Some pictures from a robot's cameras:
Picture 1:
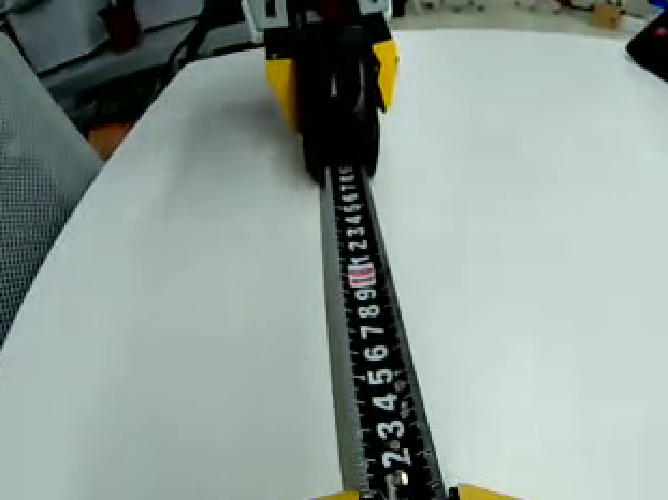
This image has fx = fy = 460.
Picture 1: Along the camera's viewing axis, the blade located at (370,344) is 16.3 cm out.
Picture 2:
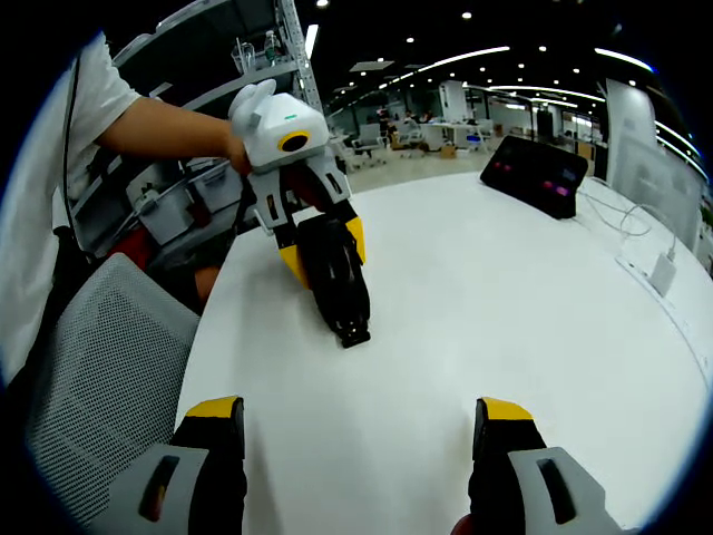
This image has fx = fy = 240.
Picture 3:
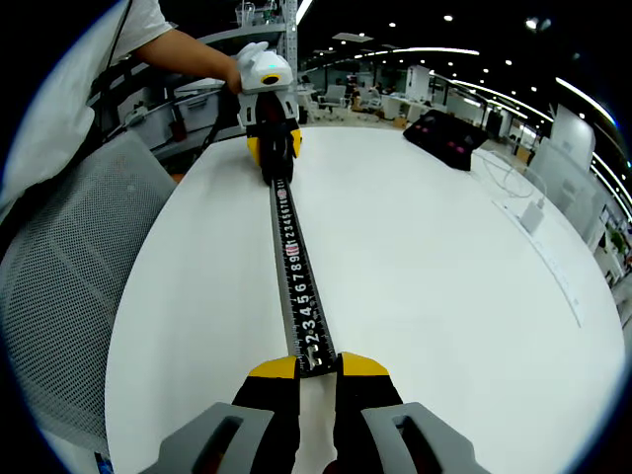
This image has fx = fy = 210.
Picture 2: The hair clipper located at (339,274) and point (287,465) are 15.1 cm apart.
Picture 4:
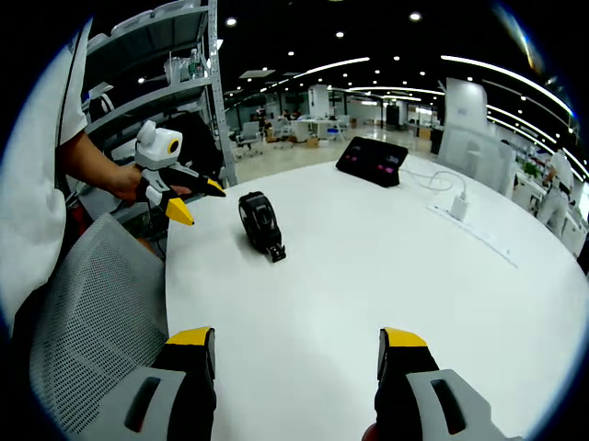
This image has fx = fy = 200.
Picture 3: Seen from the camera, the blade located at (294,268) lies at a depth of 16.9 cm.
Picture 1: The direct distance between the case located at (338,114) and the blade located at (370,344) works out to 14.3 cm.
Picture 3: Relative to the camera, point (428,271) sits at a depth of 17.1 cm.
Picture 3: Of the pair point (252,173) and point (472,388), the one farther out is point (252,173).
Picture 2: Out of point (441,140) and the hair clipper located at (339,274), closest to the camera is the hair clipper located at (339,274).
